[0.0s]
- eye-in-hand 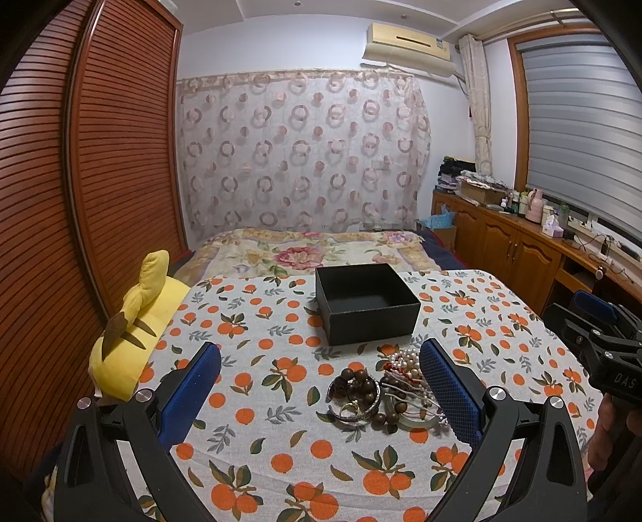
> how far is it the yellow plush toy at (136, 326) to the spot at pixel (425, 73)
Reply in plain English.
Roughly 2.80 m.
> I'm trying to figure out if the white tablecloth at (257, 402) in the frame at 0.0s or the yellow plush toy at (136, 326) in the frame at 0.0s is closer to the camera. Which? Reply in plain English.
The white tablecloth is nearer the lens.
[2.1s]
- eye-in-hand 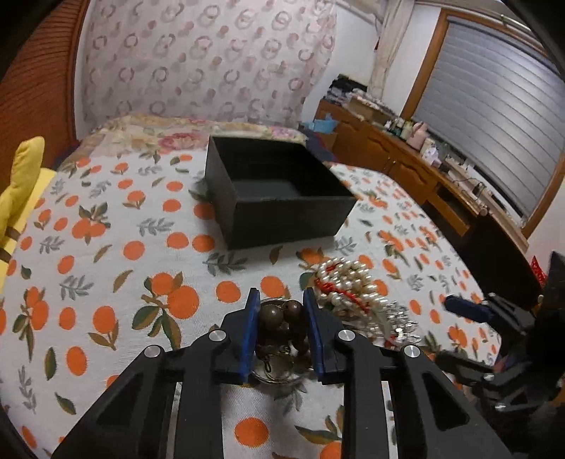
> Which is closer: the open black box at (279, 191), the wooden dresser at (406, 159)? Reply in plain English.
the open black box
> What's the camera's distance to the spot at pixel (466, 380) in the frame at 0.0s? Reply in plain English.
Around 0.07 m.
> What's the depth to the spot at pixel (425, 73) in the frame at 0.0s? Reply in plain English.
About 1.65 m from the camera.
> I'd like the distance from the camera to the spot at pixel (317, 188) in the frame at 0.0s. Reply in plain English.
Depth: 2.13 m.
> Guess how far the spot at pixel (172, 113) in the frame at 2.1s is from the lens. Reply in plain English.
It's 1.55 m away.
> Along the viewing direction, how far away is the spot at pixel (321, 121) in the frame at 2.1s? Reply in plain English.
Around 1.74 m.
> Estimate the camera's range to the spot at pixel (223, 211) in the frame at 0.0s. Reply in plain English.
It's about 2.13 m away.
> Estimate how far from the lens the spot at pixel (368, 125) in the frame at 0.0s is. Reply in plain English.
Looks like 1.89 m.
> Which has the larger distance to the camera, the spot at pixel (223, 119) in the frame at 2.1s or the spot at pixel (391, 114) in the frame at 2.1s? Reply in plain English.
Farther: the spot at pixel (223, 119) in the frame at 2.1s
